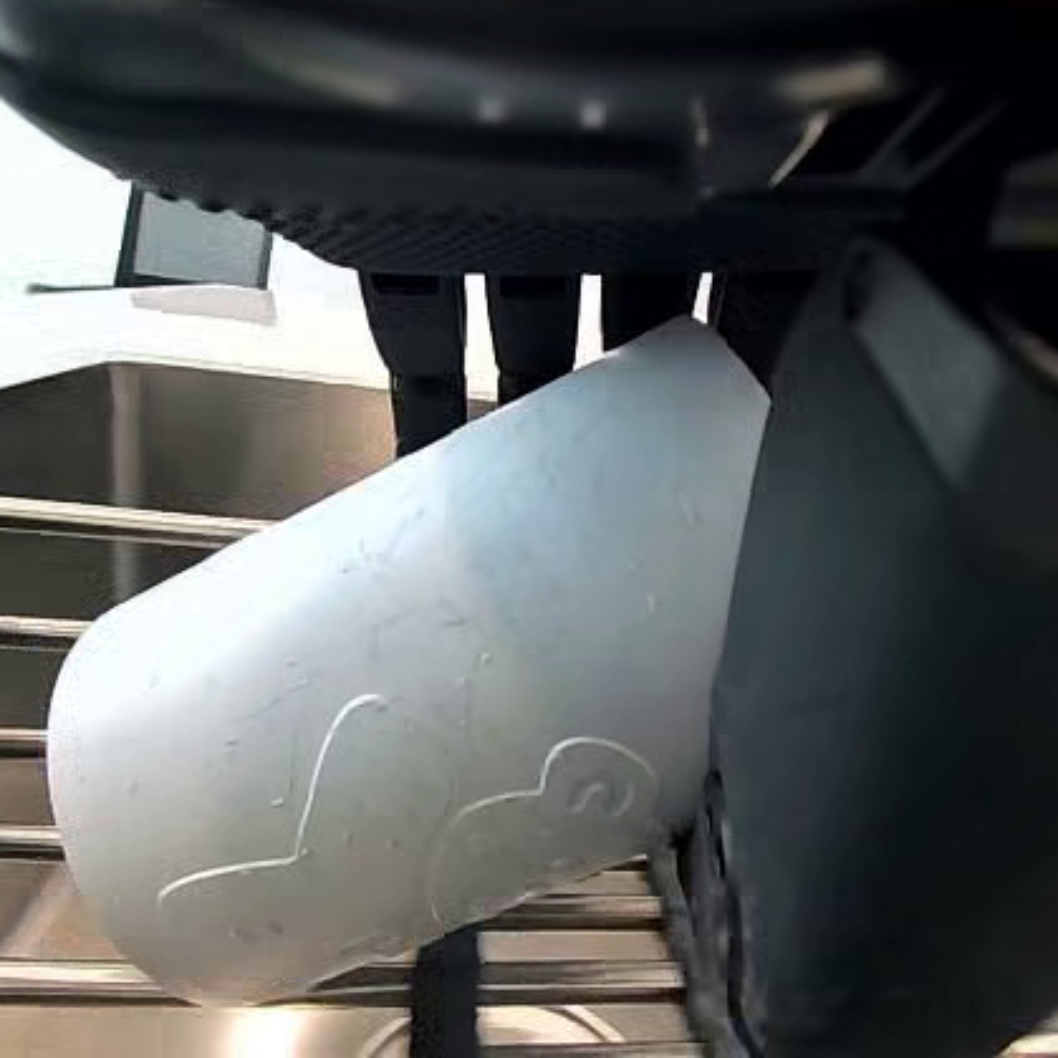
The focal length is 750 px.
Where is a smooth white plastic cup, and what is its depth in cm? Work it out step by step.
Pixel: (397, 652)
Edge pixels: (342, 491), (544, 887)
Span in pixels = √((544 − 342)² + (887 − 491)²) = 445 px
Actual span ≈ 5.9 cm
Depth = focal length × actual span / span in pixels = 750 × 5.9 / 445 = 9.9 cm
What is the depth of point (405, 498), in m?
0.10
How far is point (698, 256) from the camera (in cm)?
6.8
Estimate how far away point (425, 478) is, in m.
0.10
